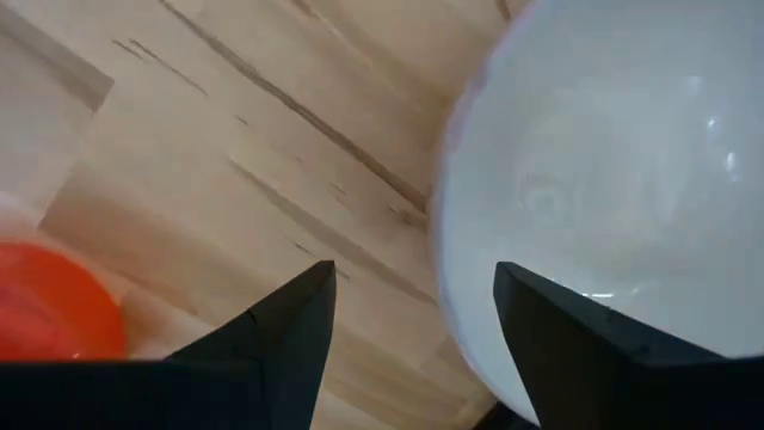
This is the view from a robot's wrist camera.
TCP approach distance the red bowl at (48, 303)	7 cm
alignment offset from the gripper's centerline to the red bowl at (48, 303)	18 cm left, 5 cm down
